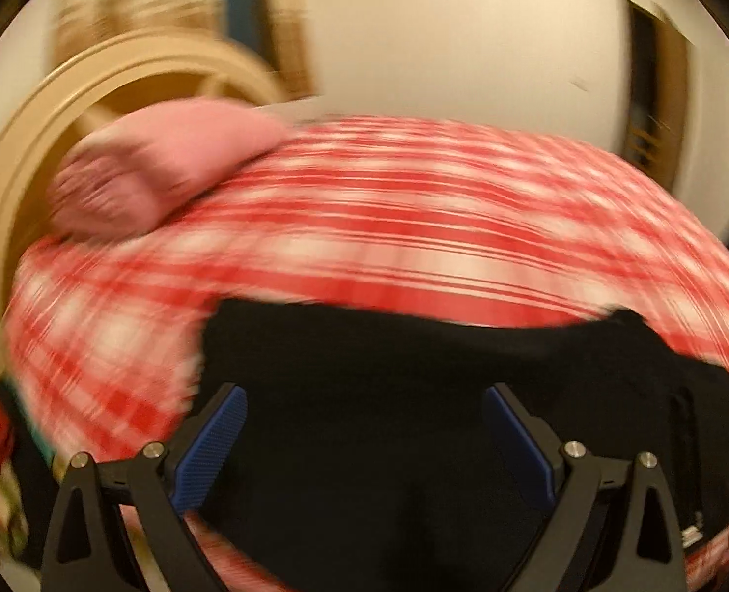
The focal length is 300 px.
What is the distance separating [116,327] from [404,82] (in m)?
1.99

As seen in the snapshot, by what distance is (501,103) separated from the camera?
162.5cm

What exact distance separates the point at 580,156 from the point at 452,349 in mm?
1194

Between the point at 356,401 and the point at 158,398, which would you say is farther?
the point at 158,398

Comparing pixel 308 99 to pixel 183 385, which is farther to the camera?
pixel 308 99

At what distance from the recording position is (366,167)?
564 mm

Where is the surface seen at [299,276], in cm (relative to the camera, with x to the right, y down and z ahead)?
(-6.2, -1.9, 28.6)

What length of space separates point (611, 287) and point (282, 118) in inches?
42.35

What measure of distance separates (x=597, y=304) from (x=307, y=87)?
185.5 centimetres

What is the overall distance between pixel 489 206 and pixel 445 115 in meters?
1.71

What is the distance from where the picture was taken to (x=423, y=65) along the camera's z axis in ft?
4.88

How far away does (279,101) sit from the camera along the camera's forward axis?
139.2cm

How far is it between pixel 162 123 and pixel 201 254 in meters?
0.31

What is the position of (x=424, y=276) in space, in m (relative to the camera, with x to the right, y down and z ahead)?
(0.056, -0.019, 0.280)

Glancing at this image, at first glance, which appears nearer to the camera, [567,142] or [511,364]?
[511,364]

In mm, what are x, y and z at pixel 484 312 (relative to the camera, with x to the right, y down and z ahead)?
(101, 13, 240)

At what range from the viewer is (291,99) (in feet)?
4.84

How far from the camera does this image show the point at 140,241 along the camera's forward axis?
380 mm

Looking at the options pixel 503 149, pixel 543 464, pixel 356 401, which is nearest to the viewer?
pixel 543 464

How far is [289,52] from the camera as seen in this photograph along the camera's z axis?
129.0 centimetres

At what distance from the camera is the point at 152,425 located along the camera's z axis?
0.17m

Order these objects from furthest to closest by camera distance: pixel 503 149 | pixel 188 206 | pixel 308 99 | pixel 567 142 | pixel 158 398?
pixel 308 99, pixel 567 142, pixel 503 149, pixel 188 206, pixel 158 398

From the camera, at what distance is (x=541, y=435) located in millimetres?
70
